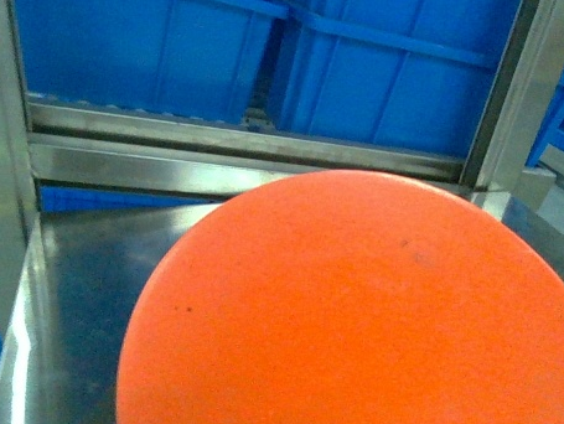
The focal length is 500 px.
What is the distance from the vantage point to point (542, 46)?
61.1 cm

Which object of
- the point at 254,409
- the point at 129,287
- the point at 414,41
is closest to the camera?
the point at 254,409

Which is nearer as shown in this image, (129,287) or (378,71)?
(129,287)

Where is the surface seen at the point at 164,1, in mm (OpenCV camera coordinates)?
(-142, -255, 591)

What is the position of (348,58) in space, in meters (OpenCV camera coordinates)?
(0.086, -0.198, 0.640)

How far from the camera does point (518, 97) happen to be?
0.642 meters

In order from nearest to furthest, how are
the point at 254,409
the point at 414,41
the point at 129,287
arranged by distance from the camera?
the point at 254,409, the point at 129,287, the point at 414,41

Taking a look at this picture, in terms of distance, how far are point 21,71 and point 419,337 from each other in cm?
51.2

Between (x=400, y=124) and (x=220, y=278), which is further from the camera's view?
(x=400, y=124)

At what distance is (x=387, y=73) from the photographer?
0.665m

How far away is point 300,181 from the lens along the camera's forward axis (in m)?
0.085

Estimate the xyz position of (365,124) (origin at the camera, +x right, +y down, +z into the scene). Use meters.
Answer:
(0.116, -0.124, 0.702)

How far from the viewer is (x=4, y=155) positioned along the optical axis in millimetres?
484

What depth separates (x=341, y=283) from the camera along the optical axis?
0.075 m

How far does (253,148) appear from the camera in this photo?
62.8 cm

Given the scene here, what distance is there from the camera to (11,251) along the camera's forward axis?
542mm

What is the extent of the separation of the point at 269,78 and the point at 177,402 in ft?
2.323

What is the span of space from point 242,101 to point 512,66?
1.155 feet

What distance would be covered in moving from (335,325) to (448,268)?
20 millimetres

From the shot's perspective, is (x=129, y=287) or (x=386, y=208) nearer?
(x=386, y=208)

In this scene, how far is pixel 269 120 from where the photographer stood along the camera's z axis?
0.720m

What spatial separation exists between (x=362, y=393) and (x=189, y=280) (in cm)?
3.0
